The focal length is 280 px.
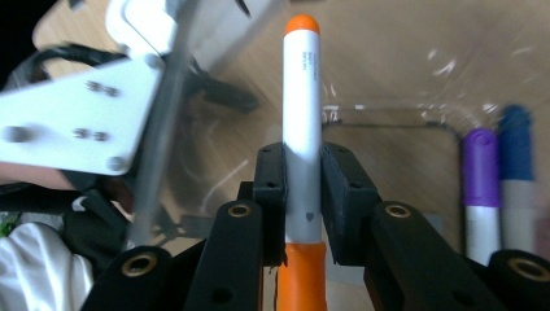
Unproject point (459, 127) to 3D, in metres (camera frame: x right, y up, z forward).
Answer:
(0.124, 0.018, 0.187)

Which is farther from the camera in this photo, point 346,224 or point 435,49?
point 435,49

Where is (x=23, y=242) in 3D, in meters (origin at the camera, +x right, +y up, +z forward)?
(-0.258, -0.091, 0.289)

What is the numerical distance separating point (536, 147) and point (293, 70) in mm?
166

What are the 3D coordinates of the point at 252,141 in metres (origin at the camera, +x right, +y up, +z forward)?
(-0.019, 0.011, 0.235)

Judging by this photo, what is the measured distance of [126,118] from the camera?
132 mm

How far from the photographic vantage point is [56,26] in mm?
356

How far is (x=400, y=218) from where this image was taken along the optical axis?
7.0cm

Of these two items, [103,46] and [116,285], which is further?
[103,46]

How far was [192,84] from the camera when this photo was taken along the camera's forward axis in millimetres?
214

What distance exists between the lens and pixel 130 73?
132 millimetres

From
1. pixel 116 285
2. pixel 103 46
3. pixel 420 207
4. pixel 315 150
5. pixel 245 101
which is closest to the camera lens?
pixel 116 285

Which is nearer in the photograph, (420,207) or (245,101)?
(420,207)

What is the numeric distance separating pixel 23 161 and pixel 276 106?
16.4 centimetres

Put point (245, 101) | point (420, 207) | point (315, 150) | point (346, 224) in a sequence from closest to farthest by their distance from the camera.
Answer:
point (346, 224), point (315, 150), point (420, 207), point (245, 101)

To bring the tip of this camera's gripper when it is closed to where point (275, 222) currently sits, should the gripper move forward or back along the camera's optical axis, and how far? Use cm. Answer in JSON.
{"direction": "back", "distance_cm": 3.2}

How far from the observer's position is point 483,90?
0.19 m

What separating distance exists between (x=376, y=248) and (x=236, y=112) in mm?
192

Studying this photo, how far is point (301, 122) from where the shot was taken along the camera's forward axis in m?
0.11

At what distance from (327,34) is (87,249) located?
30.3 centimetres

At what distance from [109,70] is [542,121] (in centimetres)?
24.8

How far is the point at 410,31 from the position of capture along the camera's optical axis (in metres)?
0.21

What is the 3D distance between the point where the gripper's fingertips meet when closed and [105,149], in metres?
0.09

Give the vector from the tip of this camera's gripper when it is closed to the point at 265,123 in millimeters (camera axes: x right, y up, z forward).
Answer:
(-17, 33, 122)

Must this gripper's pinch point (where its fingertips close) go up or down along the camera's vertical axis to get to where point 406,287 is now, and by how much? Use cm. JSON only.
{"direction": "down", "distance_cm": 1.9}

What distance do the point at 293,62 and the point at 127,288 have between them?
0.314 feet

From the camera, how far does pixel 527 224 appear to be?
15.6cm
